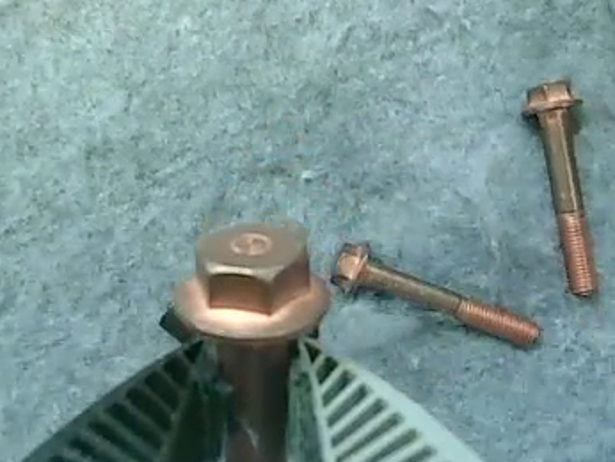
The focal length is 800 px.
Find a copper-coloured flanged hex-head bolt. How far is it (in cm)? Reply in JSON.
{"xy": [551, 103], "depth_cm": 27.3}
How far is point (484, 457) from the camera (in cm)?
28.3
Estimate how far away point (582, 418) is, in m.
0.280
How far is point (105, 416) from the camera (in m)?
0.103
